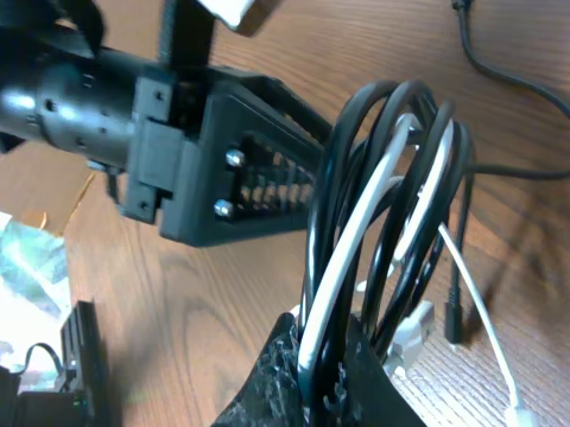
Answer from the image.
| 3D distance between point (241, 363) and point (236, 249) | 11.5 centimetres. |
| camera range to point (133, 341) | 49.6 centimetres. |
| more remote of point (241, 363) and point (0, 203) | Point (0, 203). |
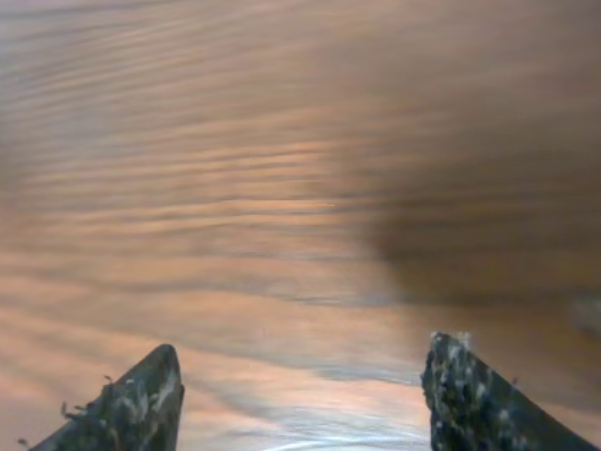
| 3D distance between point (335, 247) and point (526, 152) | 7.6 centimetres. |
| camera range to point (526, 152) | 16.5 centimetres. |
| more remote of point (335, 247) and point (201, 126) | Point (201, 126). |
